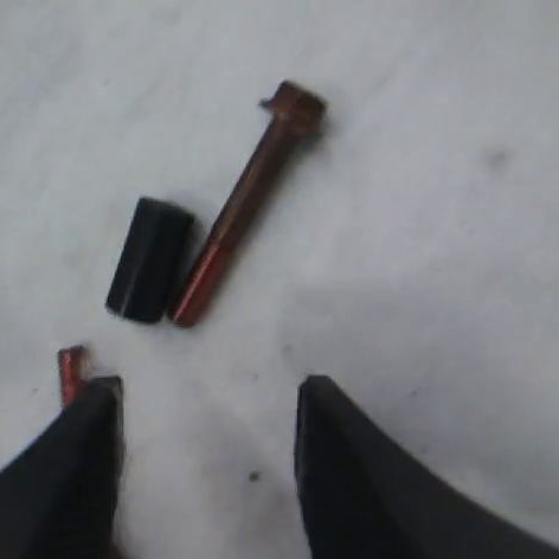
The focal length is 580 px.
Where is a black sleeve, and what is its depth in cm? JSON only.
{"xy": [148, 272], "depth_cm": 16.7}
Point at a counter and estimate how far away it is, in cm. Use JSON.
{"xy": [437, 178], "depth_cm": 15.9}
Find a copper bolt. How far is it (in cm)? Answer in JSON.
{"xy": [249, 201], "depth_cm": 16.3}
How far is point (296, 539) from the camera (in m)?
0.17
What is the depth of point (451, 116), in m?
0.16
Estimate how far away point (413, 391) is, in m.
0.16
